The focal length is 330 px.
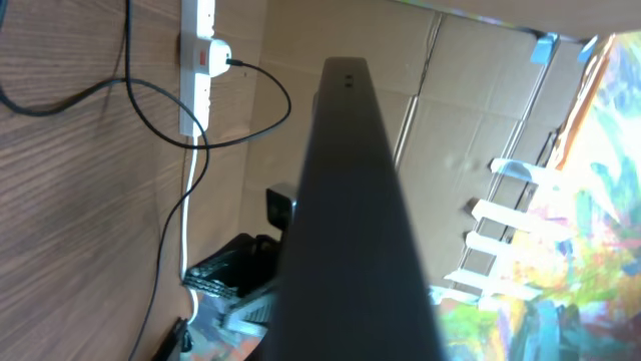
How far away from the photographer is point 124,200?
40.2cm

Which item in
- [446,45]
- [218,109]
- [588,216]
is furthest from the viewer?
[588,216]

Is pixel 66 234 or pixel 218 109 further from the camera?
pixel 218 109

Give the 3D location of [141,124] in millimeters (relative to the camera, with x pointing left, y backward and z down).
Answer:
(224, -404, -70)

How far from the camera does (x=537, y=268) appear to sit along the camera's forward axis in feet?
3.431

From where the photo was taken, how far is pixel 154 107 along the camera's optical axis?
0.424 meters

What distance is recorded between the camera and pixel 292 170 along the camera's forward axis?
985 mm

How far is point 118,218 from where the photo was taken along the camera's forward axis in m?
0.397

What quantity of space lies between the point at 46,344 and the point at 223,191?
1.683 feet

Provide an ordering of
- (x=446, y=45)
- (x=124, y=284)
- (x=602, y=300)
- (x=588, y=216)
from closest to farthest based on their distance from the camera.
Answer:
(x=124, y=284), (x=446, y=45), (x=588, y=216), (x=602, y=300)

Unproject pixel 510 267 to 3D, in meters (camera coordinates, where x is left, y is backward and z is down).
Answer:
(-0.614, -1.051, 0.279)

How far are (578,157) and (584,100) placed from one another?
0.522 feet

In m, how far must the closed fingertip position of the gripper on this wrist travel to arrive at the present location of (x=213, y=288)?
0.232

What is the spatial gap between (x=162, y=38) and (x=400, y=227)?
1.482ft

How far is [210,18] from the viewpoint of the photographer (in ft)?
1.562

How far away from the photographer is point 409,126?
0.917 metres

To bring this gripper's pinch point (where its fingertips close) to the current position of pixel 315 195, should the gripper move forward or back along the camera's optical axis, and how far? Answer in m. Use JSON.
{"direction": "back", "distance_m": 0.028}

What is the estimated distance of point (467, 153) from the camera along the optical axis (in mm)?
930

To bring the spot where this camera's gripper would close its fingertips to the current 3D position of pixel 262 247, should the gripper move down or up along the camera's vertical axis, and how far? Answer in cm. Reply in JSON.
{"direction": "down", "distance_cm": 3.5}

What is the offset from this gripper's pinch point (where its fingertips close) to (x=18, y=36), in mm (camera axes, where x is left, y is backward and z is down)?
(217, -138, -138)

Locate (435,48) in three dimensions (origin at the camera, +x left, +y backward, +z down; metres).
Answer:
(-0.296, -0.844, -0.345)

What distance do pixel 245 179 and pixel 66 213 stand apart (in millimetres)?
693

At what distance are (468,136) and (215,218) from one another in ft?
2.342

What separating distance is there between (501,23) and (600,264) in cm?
81.6

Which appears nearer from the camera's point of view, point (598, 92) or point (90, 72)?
point (90, 72)

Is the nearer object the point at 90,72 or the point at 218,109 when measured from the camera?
the point at 90,72

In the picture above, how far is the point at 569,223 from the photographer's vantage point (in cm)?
98.1
